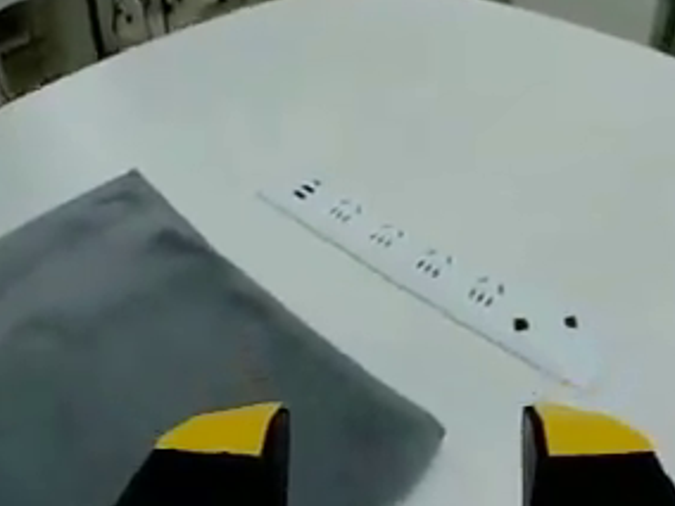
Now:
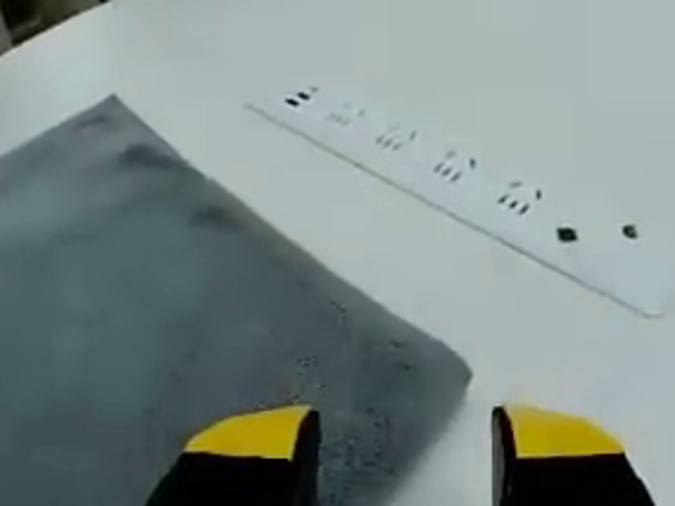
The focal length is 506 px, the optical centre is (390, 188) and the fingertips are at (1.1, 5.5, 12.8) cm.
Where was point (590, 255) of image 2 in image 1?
[538, 342]
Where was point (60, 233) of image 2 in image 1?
[102, 306]
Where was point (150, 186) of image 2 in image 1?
[180, 267]
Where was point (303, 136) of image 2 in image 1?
[308, 228]
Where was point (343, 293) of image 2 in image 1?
[347, 368]
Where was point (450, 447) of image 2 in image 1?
[427, 494]
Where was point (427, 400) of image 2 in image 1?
[408, 455]
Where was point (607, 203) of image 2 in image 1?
[556, 296]
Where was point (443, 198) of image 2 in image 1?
[424, 290]
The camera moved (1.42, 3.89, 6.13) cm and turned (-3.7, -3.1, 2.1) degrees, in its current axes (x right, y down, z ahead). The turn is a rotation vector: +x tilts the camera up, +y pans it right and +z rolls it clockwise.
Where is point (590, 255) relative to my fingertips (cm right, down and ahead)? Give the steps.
Match in image 1: (538, 342)
Lens distortion: too large to triangulate
Estimated depth ≈ 22.4 cm
Right of the camera ≈ 9.5 cm
Down from the camera ≈ 3.2 cm
From the fingertips = (right, down, depth) - fingertips = (9.5, 3.2, 22.4) - (1.1, 5.5, 12.8) = (8.4, -2.3, 9.6) cm
Would closing now pinch that exact spot? no
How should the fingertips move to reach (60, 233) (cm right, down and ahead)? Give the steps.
Match in image 1: (102, 306)
Lens distortion: too large to triangulate
Estimated depth ≈ 25.4 cm
Right of the camera ≈ -19.6 cm
Down from the camera ≈ 2.7 cm
From the fingertips = (right, down, depth) - fingertips = (-19.6, 2.7, 25.4) - (1.1, 5.5, 12.8) = (-20.7, -2.8, 12.6) cm
Would closing now pinch that exact spot? no
